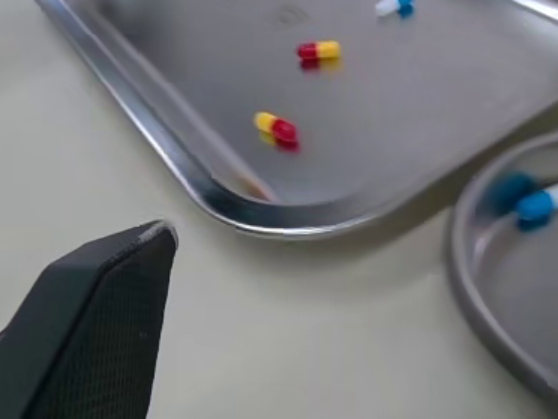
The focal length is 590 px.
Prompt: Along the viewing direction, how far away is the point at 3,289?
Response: Around 221 millimetres.

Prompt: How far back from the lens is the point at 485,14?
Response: Around 268 millimetres.

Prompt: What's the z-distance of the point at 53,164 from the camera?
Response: Around 264 millimetres.

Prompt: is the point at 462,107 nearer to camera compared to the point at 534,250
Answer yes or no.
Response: No.

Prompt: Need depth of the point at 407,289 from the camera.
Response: Around 176 millimetres.

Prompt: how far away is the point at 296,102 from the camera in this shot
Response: Around 255 millimetres.

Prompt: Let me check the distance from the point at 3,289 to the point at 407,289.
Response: Around 145 millimetres.

